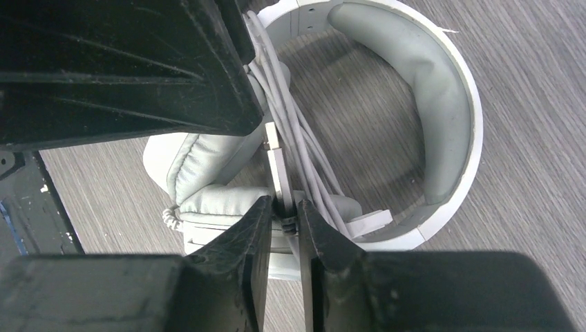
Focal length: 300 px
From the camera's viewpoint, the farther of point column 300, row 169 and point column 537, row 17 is point column 537, row 17.
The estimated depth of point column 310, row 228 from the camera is 103 millimeters.
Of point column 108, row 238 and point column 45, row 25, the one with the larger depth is point column 108, row 238.
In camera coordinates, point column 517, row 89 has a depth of 208 millimeters.
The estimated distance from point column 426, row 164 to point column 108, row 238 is 291 millimeters.
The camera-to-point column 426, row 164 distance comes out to 202 millimeters.
